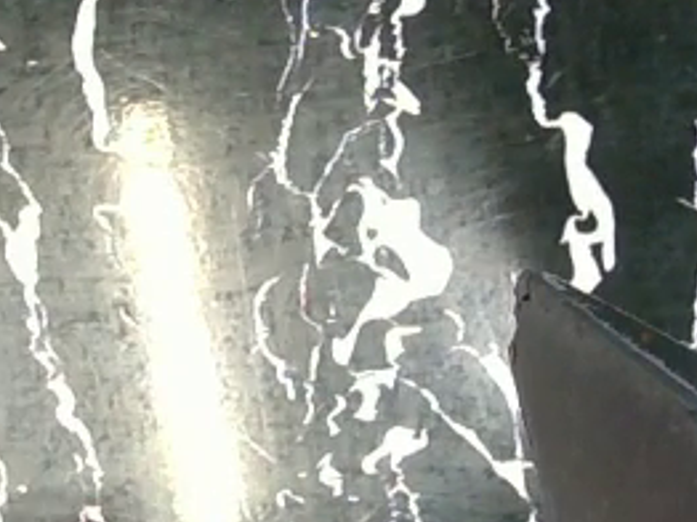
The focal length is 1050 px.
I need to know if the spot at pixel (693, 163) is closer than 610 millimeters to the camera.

yes

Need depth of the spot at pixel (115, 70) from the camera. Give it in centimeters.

31.3 centimeters

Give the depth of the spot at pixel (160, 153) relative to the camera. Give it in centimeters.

31.9 centimeters

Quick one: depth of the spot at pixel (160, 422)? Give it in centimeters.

34.9 centimeters

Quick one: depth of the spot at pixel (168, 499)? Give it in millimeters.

358 millimeters

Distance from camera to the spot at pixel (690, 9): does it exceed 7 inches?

yes

